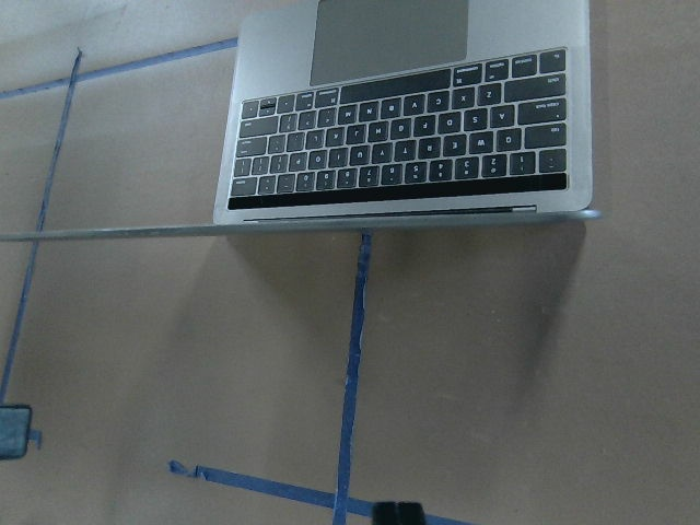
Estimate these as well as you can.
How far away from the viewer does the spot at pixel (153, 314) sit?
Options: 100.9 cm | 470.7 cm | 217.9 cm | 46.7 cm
46.7 cm
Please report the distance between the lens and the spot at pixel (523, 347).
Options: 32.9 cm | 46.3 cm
32.9 cm
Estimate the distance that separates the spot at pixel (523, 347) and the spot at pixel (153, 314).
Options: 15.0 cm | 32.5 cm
32.5 cm
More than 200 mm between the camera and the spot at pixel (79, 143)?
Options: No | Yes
Yes
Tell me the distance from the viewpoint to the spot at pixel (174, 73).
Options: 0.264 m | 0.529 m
0.529 m
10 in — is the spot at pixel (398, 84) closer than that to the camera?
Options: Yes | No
No
